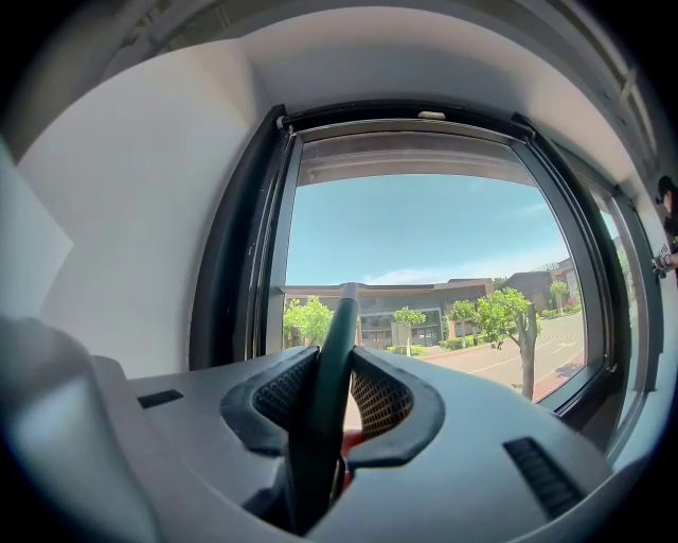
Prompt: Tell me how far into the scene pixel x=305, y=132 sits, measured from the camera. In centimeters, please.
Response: 35.1

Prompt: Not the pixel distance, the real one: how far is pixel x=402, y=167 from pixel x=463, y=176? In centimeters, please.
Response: 17.9

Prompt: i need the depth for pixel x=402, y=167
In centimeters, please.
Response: 38.4

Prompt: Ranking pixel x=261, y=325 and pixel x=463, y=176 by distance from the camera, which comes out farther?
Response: pixel x=463, y=176

